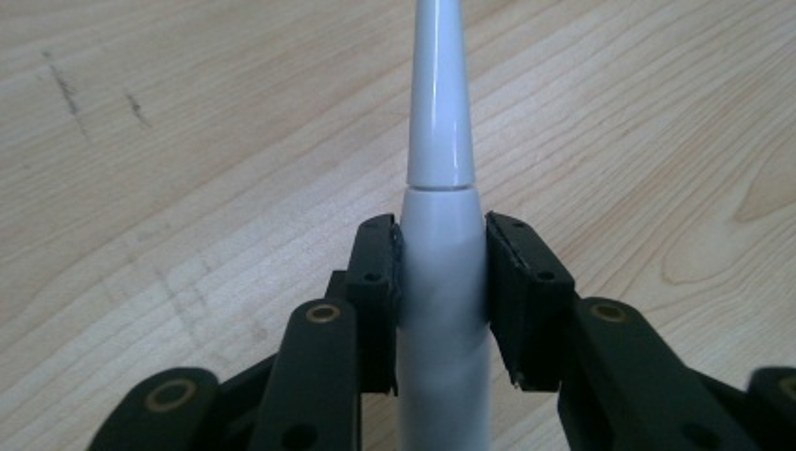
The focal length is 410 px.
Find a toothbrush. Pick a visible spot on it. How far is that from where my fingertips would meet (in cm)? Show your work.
Where the fingertips would meet: at (432, 252), depth ≈ 11.4 cm
Toothbrush: at (443, 333), depth ≈ 9.3 cm
Forward = object depth - fingertip depth = 9.3 - 11.4 = -2.1 cm
Right of the fingertips ≈ 0.1 cm
Down from the fingertips ≈ 1.7 cm
Distance = √(forward² + right² + down²) = √((-2.1)² + 0.1² + 1.7²) = 2.7 cm
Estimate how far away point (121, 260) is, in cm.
15.0
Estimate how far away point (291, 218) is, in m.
0.157
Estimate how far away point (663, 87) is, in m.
0.175
